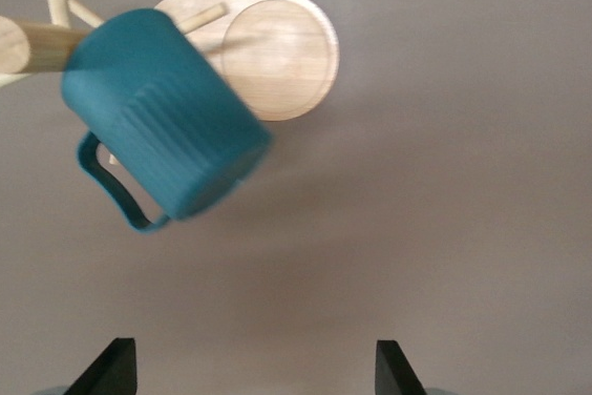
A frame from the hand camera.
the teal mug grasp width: 11.0 cm
